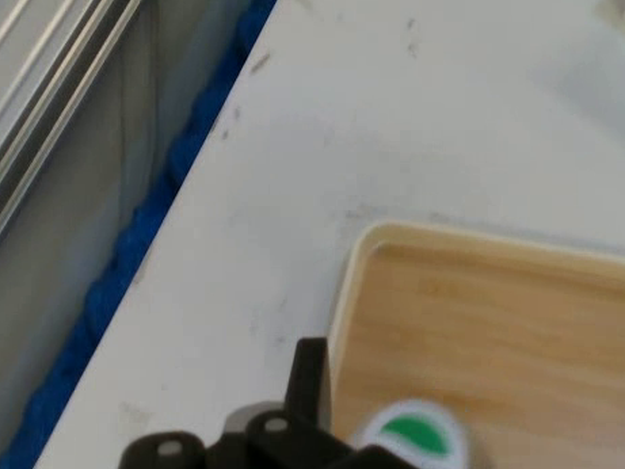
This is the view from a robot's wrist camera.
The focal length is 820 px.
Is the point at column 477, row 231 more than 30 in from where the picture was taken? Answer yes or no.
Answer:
No
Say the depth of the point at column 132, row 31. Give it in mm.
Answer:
About 718 mm
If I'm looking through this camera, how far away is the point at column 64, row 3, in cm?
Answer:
About 58.0 cm
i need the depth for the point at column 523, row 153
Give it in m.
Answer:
About 0.488 m
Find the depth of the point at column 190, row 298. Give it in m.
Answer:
About 0.478 m
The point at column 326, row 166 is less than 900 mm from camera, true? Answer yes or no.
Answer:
Yes
